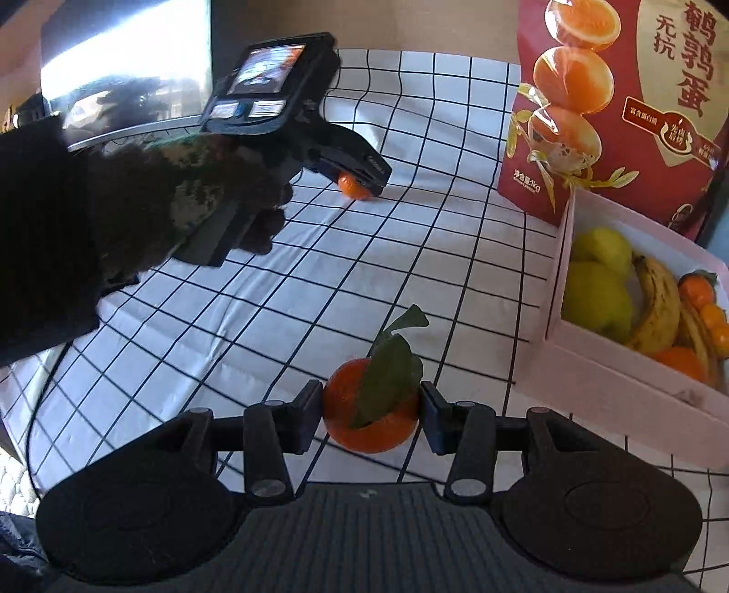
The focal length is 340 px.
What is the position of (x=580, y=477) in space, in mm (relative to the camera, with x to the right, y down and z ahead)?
(41, 33, 50)

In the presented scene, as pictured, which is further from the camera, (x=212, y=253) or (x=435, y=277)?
(x=435, y=277)

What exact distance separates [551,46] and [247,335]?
38.1 cm

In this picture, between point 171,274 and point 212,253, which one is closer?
point 212,253

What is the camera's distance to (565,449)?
6.7cm

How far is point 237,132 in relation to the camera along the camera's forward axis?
0.177m

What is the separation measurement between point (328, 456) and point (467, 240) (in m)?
0.235

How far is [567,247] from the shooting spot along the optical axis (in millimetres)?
203

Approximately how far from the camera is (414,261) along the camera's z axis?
294 mm

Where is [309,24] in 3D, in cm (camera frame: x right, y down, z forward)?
(-8.5, -41.1, 36.3)

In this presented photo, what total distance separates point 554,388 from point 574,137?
0.246 metres

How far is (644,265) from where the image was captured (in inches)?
9.01

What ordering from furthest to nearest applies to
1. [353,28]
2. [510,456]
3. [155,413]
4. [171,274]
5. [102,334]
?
1. [353,28]
2. [171,274]
3. [102,334]
4. [155,413]
5. [510,456]

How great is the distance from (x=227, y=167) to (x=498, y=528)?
195 millimetres

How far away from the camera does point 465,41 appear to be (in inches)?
12.37

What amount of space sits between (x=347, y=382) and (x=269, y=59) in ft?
0.675

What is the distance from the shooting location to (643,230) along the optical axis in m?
0.241

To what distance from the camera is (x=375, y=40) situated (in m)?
0.356

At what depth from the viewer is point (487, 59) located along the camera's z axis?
1.046 ft

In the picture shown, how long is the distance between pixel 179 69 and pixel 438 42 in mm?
354

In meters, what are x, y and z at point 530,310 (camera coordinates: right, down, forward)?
(0.129, 0.003, 0.249)

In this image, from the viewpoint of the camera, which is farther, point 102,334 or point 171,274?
point 171,274

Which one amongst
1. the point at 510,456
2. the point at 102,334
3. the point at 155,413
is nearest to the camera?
the point at 510,456
